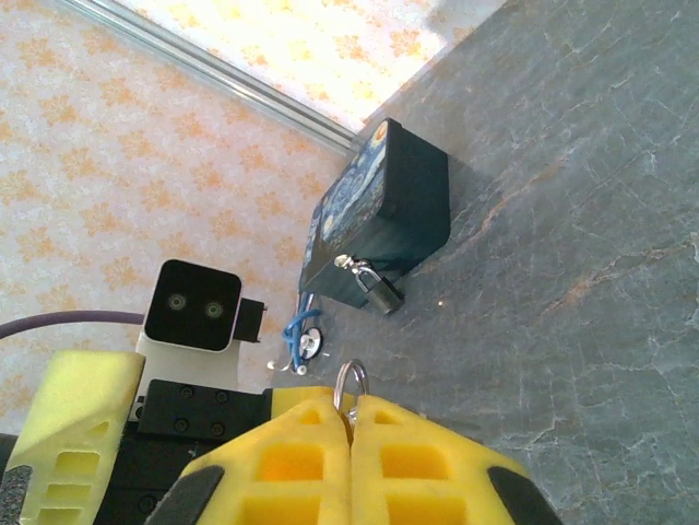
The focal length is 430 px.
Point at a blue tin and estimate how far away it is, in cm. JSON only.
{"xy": [399, 201], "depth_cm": 36.4}
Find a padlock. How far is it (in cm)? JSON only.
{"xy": [379, 291], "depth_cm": 41.5}
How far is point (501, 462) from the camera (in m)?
0.066
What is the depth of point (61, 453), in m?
0.114
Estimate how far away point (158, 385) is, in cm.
15.6
